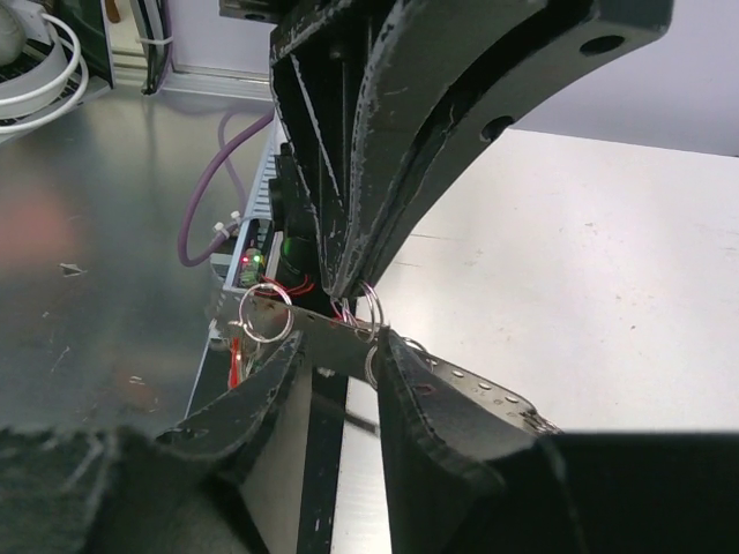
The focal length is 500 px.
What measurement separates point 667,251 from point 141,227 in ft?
1.865

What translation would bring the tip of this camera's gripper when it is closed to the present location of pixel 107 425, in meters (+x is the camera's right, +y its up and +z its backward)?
(-0.200, -0.099, -0.235)

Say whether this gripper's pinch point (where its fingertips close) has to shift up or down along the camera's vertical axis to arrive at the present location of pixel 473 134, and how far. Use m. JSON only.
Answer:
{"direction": "up", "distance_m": 0.054}

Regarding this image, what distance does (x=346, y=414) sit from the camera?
0.412 m

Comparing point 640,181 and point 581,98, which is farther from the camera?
point 581,98

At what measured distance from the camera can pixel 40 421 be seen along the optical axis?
1.249 feet

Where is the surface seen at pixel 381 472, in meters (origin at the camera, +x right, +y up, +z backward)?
(0.009, -0.152, -0.387)

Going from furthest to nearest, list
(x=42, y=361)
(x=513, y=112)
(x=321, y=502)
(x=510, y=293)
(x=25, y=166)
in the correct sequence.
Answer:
(x=25, y=166) → (x=510, y=293) → (x=42, y=361) → (x=321, y=502) → (x=513, y=112)

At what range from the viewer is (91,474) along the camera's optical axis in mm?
30

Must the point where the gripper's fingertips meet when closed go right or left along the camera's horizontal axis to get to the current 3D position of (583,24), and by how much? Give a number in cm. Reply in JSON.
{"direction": "right", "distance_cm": 4.5}

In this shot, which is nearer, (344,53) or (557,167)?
(344,53)

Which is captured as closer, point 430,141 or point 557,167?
point 430,141

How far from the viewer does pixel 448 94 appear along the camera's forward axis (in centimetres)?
11.5

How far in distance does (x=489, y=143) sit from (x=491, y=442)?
84 mm

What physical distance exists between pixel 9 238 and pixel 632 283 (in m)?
0.636

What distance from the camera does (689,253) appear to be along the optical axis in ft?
1.842

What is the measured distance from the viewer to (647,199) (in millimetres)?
608

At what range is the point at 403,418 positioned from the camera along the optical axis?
0.282 ft

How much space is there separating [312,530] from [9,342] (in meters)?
0.306

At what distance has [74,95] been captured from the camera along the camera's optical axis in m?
0.566

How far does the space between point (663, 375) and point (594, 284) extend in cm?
10.8

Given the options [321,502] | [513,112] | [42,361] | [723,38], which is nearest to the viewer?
[513,112]

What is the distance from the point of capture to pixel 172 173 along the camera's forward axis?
556 mm

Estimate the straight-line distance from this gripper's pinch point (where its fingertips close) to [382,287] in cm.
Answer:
34.3

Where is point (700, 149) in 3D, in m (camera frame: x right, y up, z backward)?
(0.475, 0.183, -0.733)

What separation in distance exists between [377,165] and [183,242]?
41.7 cm

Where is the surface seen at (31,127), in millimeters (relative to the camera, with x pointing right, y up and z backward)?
(-376, 166, -535)
